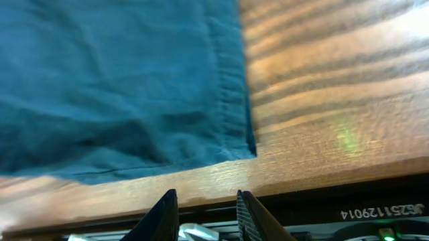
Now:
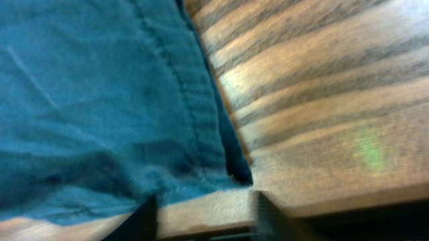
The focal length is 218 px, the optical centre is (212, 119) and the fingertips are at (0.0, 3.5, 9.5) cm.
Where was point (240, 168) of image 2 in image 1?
[251, 140]
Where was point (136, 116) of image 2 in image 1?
[175, 91]
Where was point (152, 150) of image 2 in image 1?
[181, 120]
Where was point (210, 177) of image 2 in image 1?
[229, 144]
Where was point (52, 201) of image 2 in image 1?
[85, 161]
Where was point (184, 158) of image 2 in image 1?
[208, 128]
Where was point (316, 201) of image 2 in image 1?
[303, 176]
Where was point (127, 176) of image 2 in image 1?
[154, 143]
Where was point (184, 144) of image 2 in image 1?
[210, 116]
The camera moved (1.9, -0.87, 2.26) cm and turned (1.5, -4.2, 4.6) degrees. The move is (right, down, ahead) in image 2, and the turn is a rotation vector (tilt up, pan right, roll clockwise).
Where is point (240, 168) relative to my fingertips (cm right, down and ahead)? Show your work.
In image 1: (251, 140)
Lens distortion: small
With the camera's turn undone = (251, 140) rotated by (-1.5, 4.2, -4.6) degrees = (270, 142)
Shift in x = 270 − 240 = 30 px
Pixels from centre = 270 − 212 = 58 px
Depth = (focal length × move right − pixels from centre × move ahead) ÷ shift = (218 × 1.9 − 58 × 2.26) ÷ 30 = (414.2 − 131.08) ÷ 30 = 283.12 ÷ 30 = 9.4 cm
Right of the camera = (x − centre x) × depth ÷ focal length = (240 − 212) × 9.4 ÷ 218 = 1.2 cm
Down from the camera = (y − centre y) × depth ÷ focal length = (168 − 119) × 9.4 ÷ 218 = 2.1 cm
From the fingertips = (right, down, depth) − fingertips = (1.2, 2.1, 9.4) − (0.0, 3.5, 9.5) = (1.2, -1.4, -0.1) cm
Would the fingertips close on that exact spot? maybe
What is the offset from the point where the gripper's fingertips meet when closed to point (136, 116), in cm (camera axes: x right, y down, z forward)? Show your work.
In image 1: (175, 91)
Lens distortion: small
With the camera's turn undone = (175, 91) rotated by (-1.5, 4.2, -4.6) degrees = (189, 99)
Shift in x = 189 − 136 = 53 px
Pixels from centre = 189 − 212 = -23 px
Depth = (focal length × move right − pixels from centre × move ahead) ÷ shift = (218 × 1.9 − (-23) × 2.26) ÷ 53 = (414.2 − (-51.98)) ÷ 53 = 466.18 ÷ 53 = 8.8 cm
Right of the camera = (x − centre x) × depth ÷ focal length = (136 − 212) × 8.8 ÷ 218 = -3.1 cm
Down from the camera = (y − centre y) × depth ÷ focal length = (116 − 119) × 8.8 ÷ 218 = -0.1 cm
From the fingertips = (right, down, depth) − fingertips = (-3.1, -0.1, 8.8) − (0.0, 3.5, 9.5) = (-3.1, -3.6, -0.7) cm
Would the fingertips close on that exact spot? no
